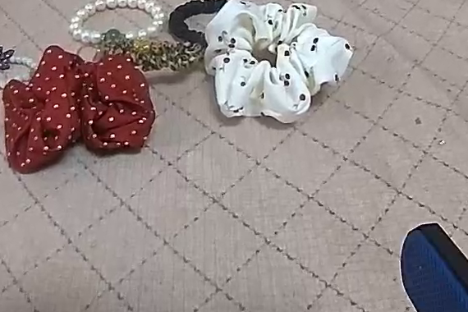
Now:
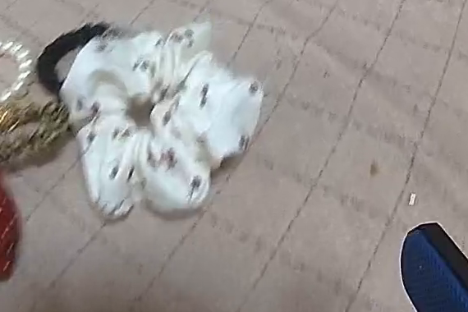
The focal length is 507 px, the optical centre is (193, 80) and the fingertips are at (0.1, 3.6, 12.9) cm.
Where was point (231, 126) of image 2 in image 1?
[330, 65]
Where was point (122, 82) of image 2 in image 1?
[254, 28]
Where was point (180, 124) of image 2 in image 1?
[295, 59]
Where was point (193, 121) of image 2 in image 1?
[303, 59]
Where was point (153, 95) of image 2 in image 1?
[271, 44]
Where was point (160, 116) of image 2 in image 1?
[281, 52]
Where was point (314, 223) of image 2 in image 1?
[375, 146]
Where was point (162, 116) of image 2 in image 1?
[282, 52]
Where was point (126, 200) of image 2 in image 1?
[245, 107]
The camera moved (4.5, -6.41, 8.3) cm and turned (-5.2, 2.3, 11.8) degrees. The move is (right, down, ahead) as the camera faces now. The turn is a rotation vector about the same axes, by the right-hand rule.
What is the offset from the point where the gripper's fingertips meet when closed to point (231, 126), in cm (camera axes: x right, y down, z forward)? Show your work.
Match in image 1: (330, 65)
Lens distortion: small
Without the rotation = (330, 65) rotated by (5.2, -2.3, -11.8) degrees = (299, -6)
Disparity in y = -6 - 126 = -132 px
Pixels from centre = -6 - 80 = -86 px
Depth = (focal length * move down - pixels from centre * move ahead) / disparity = (507 * (-6.41) - (-86) * 8.3) / (-132) = (-3249.87 - (-713.8)) / (-132) = -2536.07 / (-132) = 19.2 cm
Right of the camera = (x - centre x) * depth / focal length = (231 - 193) * 19.2 / 507 = 1.4 cm
Down from the camera = (y - centre y) * depth / focal length = (126 - 80) * 19.2 / 507 = 1.7 cm
From the fingertips = (right, down, depth) - fingertips = (1.4, 1.7, 19.2) - (0.1, 3.6, 12.9) = (1.3, -1.9, 6.3) cm
Would closing now pinch that exact spot? no
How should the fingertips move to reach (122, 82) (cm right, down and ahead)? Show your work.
Match in image 1: (254, 28)
Lens distortion: small
Without the rotation = (254, 28) rotated by (5.2, -2.3, -11.8) degrees = (218, -28)
Disparity in y = -28 - 82 = -110 px
Pixels from centre = -28 - 80 = -108 px
Depth = (focal length * move down - pixels from centre * move ahead) / disparity = (507 * (-6.41) - (-108) * 8.3) / (-110) = (-3249.87 - (-896.4)) / (-110) = -2353.47 / (-110) = 21.4 cm
Right of the camera = (x - centre x) * depth / focal length = (122 - 193) * 21.4 / 507 = -3.0 cm
Down from the camera = (y - centre y) * depth / focal length = (82 - 80) * 21.4 / 507 = 0.1 cm
From the fingertips = (right, down, depth) - fingertips = (-3.0, 0.1, 21.4) - (0.1, 3.6, 12.9) = (-3.1, -3.5, 8.5) cm
Would closing now pinch that exact spot? no
